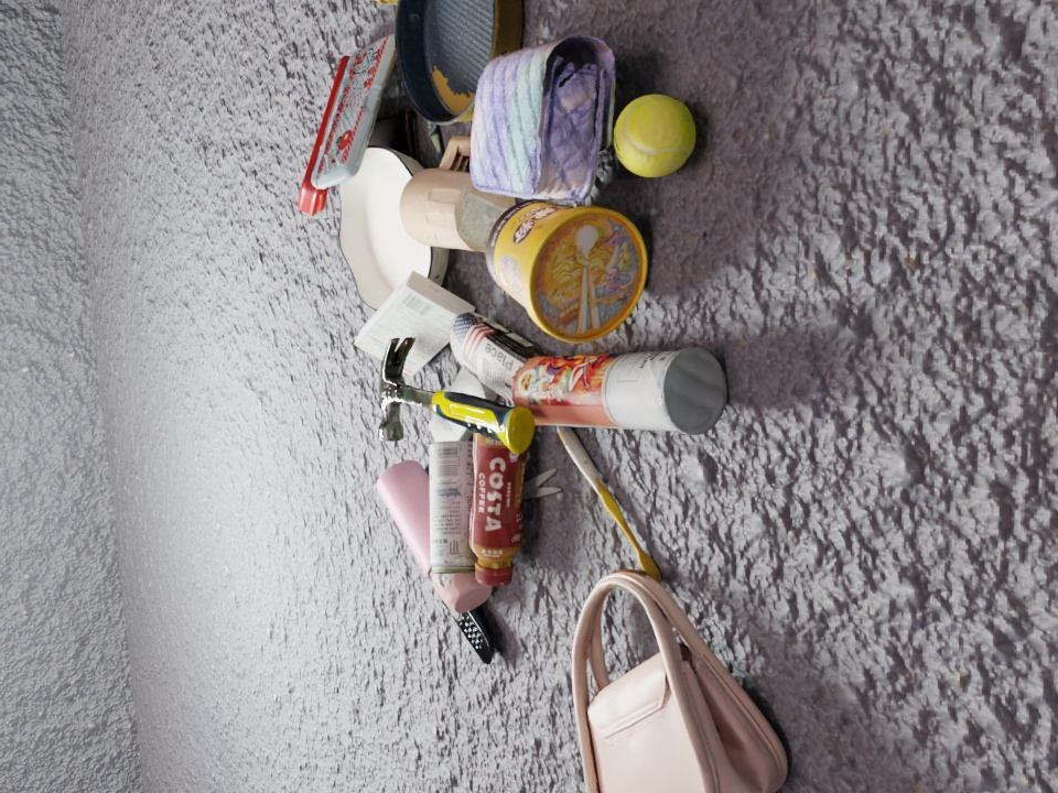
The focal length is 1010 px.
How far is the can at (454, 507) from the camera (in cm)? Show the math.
Edges: (450, 441), (453, 572)
Physical size parallel to the image plane: about 14.8 cm
Size in the image = sqrt((453 - 450)^2 + (572 - 441)^2) = 131 px
Distance from the camera = focal length * physical size / size in the image = 1010 * 14.8 / 131 = 114.1 cm
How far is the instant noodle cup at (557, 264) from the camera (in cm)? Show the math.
Edges: (486, 264), (647, 264)
Physical size parallel to the image plane: about 14.5 cm
Size in the image = 647 - 486 = 161 px
Distance from the camera = focal length * physical size / size in the image = 1010 * 14.5 / 161 = 91.0 cm
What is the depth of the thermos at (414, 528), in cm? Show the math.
Edges: (394, 464), (473, 609)
Physical size parallel to the image plane: about 19.8 cm
Size in the image = sqrt((473 - 394)^2 + (609 - 464)^2) = 165 px
Distance from the camera = focal length * physical size / size in the image = 1010 * 19.8 / 165 = 121.2 cm
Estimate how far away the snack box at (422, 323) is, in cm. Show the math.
Edges: (434, 282), (375, 358)
Physical size parallel to the image plane: about 11.2 cm
Size in the image = sqrt((434 - 375)^2 + (358 - 282)^2) = 96 px
Distance from the camera = focal length * physical size / size in the image = 1010 * 11.2 / 96 = 117.8 cm
